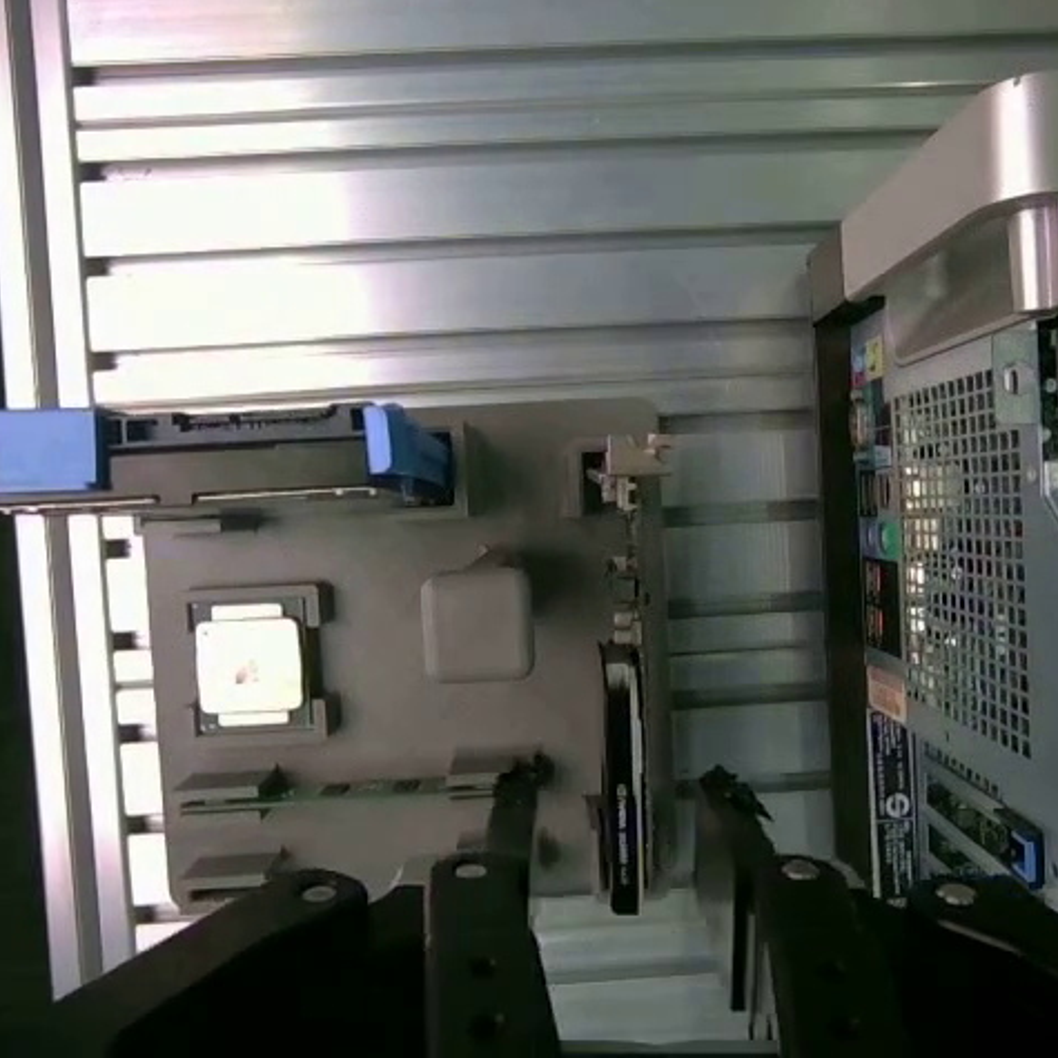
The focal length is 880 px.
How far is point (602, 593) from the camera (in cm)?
38.0
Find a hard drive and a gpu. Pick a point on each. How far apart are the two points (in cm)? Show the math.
Hard drive: pixel (203, 453), depth ≈ 22.3 cm
Gpu: pixel (624, 704), depth ≈ 30.2 cm
Gap in the image plane ≈ 13.7 cm
Depth gap = 30.2 - 22.3 = 7.9 cm
Total distance = √(gap in the image plane² + depth gap²) = √(13.7² + 7.9²) = 15.8 cm
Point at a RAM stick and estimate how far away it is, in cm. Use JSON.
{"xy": [359, 785], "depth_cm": 36.9}
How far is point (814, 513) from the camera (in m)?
0.39
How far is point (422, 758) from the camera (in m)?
0.38
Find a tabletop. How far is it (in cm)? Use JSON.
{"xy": [428, 210], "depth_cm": 37.8}
